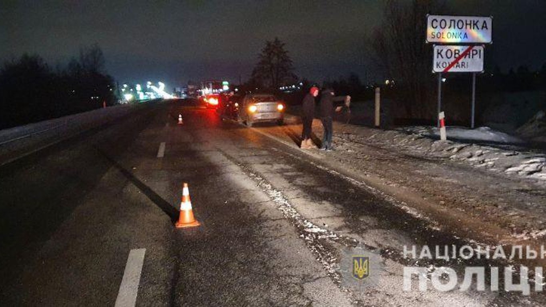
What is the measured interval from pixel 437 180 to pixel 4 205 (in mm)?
8198

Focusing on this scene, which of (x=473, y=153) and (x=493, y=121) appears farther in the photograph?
(x=493, y=121)

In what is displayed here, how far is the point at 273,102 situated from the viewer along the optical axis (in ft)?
74.0

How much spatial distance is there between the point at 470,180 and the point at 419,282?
515cm

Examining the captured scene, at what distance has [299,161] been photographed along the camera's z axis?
38.8 ft

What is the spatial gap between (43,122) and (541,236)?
33452 millimetres

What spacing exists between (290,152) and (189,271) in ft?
28.8

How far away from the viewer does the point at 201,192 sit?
866 cm

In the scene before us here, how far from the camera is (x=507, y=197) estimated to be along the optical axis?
768 centimetres

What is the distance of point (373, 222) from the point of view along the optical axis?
648 cm

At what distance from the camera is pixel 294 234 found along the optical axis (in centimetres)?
603

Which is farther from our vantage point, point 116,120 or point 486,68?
point 116,120

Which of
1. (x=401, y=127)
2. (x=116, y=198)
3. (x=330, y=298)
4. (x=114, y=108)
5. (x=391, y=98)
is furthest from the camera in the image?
(x=114, y=108)

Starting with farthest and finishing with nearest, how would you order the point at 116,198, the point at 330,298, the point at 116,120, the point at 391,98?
the point at 116,120, the point at 391,98, the point at 116,198, the point at 330,298

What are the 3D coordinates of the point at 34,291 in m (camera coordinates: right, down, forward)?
(-2.42, 1.39, 4.64)

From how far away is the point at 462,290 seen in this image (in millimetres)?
4418

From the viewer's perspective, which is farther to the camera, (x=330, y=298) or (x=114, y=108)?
(x=114, y=108)

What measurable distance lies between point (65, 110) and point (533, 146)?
176 ft

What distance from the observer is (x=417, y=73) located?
21.0 metres

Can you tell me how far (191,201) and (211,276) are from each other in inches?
132

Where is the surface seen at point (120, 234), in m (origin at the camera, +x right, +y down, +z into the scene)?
(-2.09, 1.11, 6.30)

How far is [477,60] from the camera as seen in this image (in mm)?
14047

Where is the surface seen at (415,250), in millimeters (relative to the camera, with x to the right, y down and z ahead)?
(1684, 1144, 5438)
